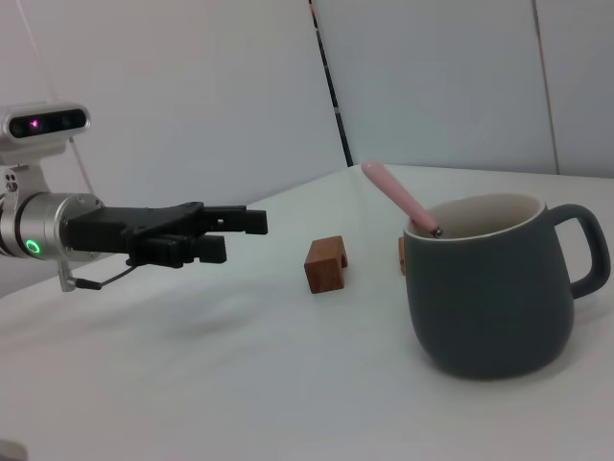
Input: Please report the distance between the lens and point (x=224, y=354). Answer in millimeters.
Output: Roughly 443 millimeters.
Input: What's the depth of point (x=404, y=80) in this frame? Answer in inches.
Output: Close to 32.1 inches.
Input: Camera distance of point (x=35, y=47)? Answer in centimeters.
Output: 76.5 centimeters.
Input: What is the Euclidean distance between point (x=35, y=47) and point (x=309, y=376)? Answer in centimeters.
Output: Around 62.4 centimeters.
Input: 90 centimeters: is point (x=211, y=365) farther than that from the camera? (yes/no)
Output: No
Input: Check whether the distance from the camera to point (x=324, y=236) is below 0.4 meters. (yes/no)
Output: No
